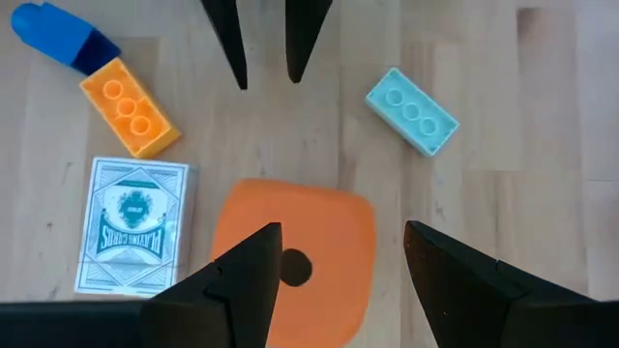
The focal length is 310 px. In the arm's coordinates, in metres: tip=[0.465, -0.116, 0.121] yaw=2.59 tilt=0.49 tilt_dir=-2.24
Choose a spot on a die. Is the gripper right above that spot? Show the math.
Die: at (295, 256)
Spot straight below the gripper: (328, 228)
Error right in the image ≈ -0.015 m
Error up in the image ≈ -0.013 m
Image right, in the arm's axes = (cos(yaw), sin(yaw)) = (cos(2.59), sin(2.59)) = (-0.852, 0.524)
Image up, in the arm's axes = (-sin(yaw), cos(yaw)) = (-0.524, -0.852)
Move = error right · image right + error up · image up = -0.015 · (-0.852, 0.524) + (-0.013) · (-0.524, -0.852) = (0.020, 0.003) m
Target = tip + move = (0.465, -0.116) + (0.020, 0.003) = (0.485, -0.113) m
Distance to move = √(0.020² + 0.003²) = 0.02022 m
Lined up (within 0.02 m)? 0.02022 ≥ 0.02, so no
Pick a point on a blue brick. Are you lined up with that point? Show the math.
Blue brick: at (63, 39)
Spot straight below the gripper: (328, 228)
Error right in the image ≈ -0.169 m
Error up in the image ≈ 0.122 m
Image right, in the arm's axes = (cos(yaw), sin(yaw)) = (cos(2.59), sin(2.59)) = (-0.852, 0.524)
Image up, in the arm's axes = (-sin(yaw), cos(yaw)) = (-0.524, -0.852)
Move = error right · image right + error up · image up = -0.169 · (-0.852, 0.524) + 0.122 · (-0.524, -0.852) = (0.080, -0.193) m
Target = tip + move = (0.465, -0.116) + (0.080, -0.193) = (0.545, -0.309) m
Distance to move = √(0.080² + (-0.193)²) = 0.209 m
Lined up (within 0.02 m)? 0.209 ≥ 0.02, so no
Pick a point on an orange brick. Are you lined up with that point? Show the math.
Orange brick: at (131, 106)
Spot straight below the gripper: (328, 228)
Error right in the image ≈ -0.129 m
Error up in the image ≈ 0.082 m
Image right, in the arm's axes = (cos(yaw), sin(yaw)) = (cos(2.59), sin(2.59)) = (-0.852, 0.524)
Image up, in the arm's axes = (-sin(yaw), cos(yaw)) = (-0.524, -0.852)
Move = error right · image right + error up · image up = -0.129 · (-0.852, 0.524) + 0.082 · (-0.524, -0.852) = (0.067, -0.137) m
Target = tip + move = (0.465, -0.116) + (0.067, -0.137) = (0.532, -0.253) m
Distance to move = √(0.067² + (-0.137)²) = 0.153 m
Lined up (within 0.02 m)? 0.153 ≥ 0.02, so no
